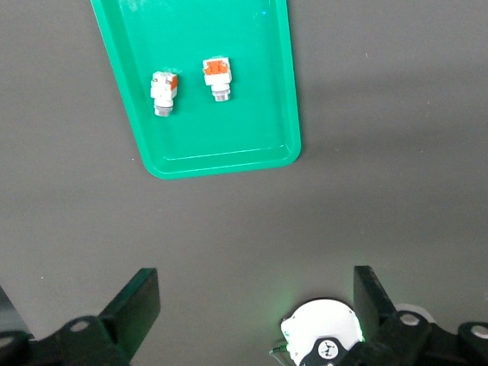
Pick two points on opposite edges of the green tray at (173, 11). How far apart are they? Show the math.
Physical size ≈ 26.5 cm
Edge pixels: (113, 69), (291, 49)
Apparent size = sqrt((291 - 113)^2 + (69 - 49)^2) = 179 px
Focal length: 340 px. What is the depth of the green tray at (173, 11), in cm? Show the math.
Depth = focal length * physical size / apparent size = 340 * 26.5 / 179 = 50.3 cm
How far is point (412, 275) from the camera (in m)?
0.696
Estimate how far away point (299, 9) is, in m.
0.483
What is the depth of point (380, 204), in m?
0.621
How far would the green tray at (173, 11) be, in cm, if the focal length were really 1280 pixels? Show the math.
Depth = focal length * physical size / apparent size = 1280 * 26.5 / 179 = 189.5 cm
